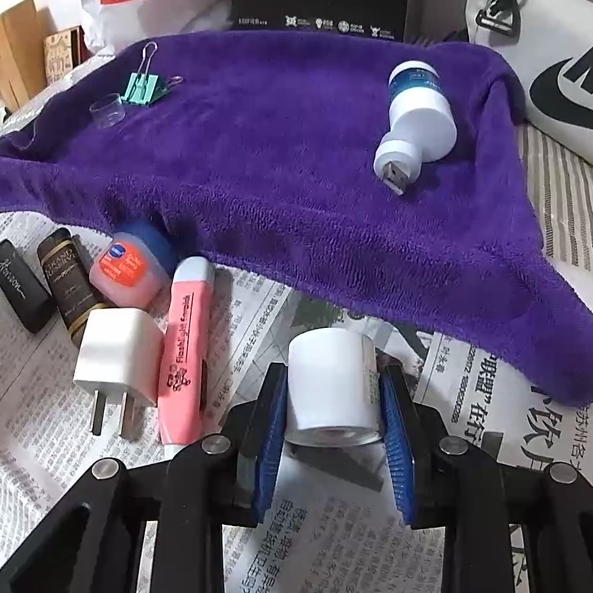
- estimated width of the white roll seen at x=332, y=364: 26 mm.
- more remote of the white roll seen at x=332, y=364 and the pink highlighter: The pink highlighter.
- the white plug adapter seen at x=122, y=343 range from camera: 108 mm.
